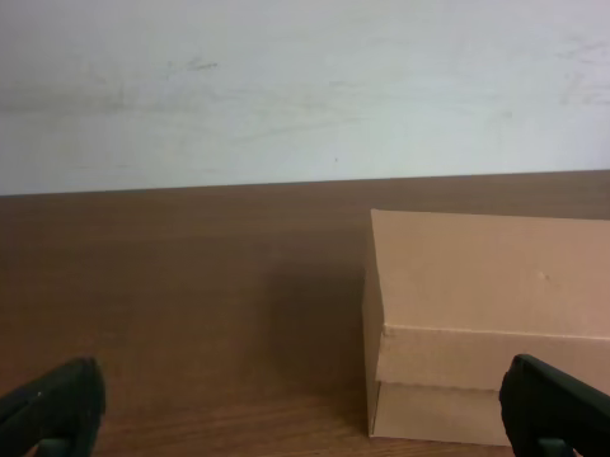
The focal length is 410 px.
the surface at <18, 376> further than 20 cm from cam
Yes.
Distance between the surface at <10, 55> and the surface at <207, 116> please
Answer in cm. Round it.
25 cm.
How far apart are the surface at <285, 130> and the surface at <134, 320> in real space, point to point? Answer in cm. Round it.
35 cm.
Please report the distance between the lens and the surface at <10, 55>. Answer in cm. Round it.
52 cm.
